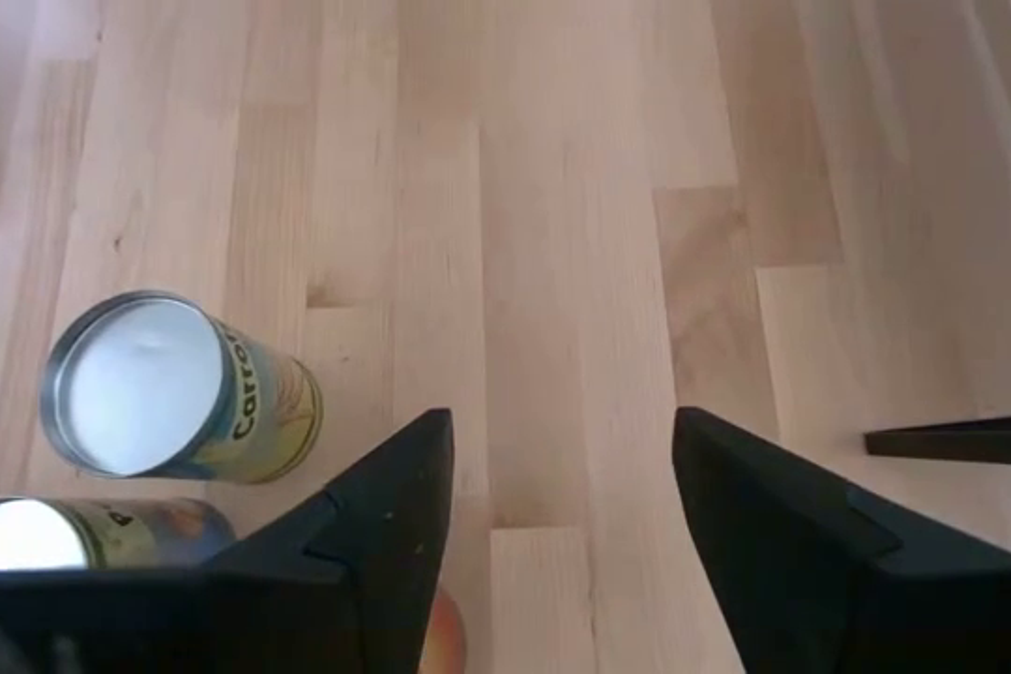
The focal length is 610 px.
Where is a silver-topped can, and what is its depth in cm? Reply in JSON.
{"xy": [173, 401], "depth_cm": 21.4}
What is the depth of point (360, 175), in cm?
34.0
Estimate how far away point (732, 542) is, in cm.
8.5
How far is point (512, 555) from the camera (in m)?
0.28
